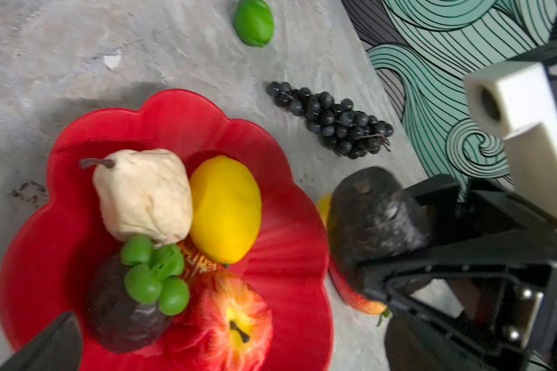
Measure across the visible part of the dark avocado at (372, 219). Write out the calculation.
True span ~ 5.0 cm
Edge pixels: (330, 246), (412, 196)
Span in the image = sqrt((412 - 330)**2 + (246 - 196)**2) = 96 px
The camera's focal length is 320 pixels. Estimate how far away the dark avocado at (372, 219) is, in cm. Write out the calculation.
Distance = focal length * true span / span in the image = 320 * 5.0 / 96 = 16.7 cm
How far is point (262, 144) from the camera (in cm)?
32.0
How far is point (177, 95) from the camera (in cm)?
27.5
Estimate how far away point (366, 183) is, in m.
0.17
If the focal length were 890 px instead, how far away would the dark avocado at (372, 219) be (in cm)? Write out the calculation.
Distance = focal length * true span / span in the image = 890 * 5.0 / 96 = 46.4 cm
